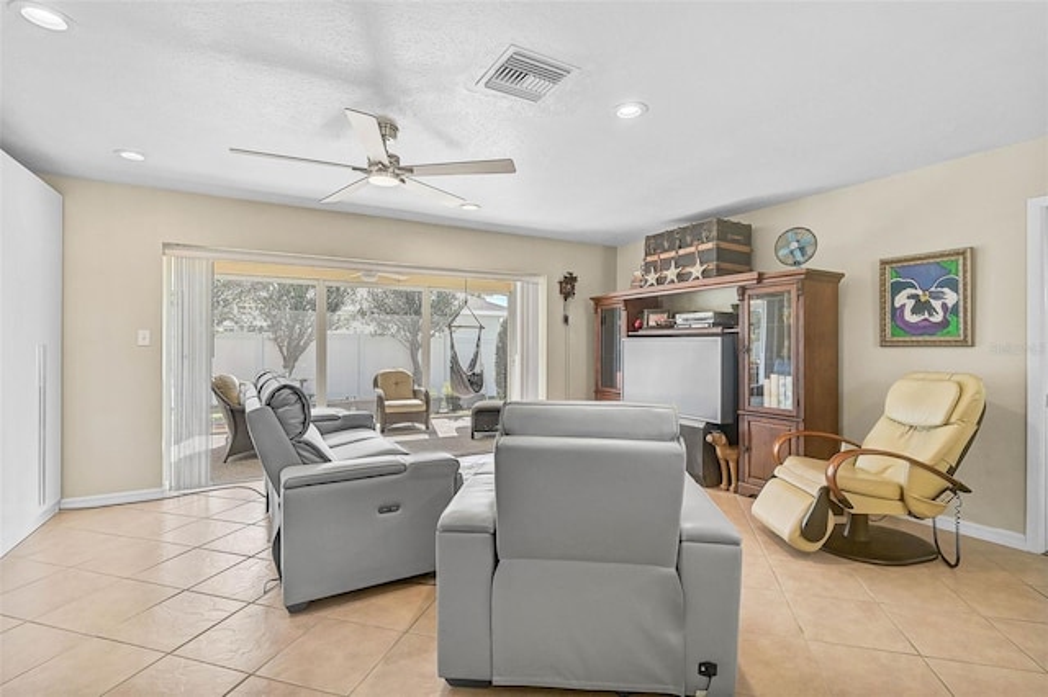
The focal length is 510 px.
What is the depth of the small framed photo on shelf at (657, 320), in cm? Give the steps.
Edges: (641, 321), (673, 319)
Physical size ≈ 30.7 cm
Apparent size = sqrt((673 - 641)^2 + (321 - 319)^2) = 32 px
Depth = focal length * physical size / apparent size = 510 * 30.7 / 32 = 489.3 cm
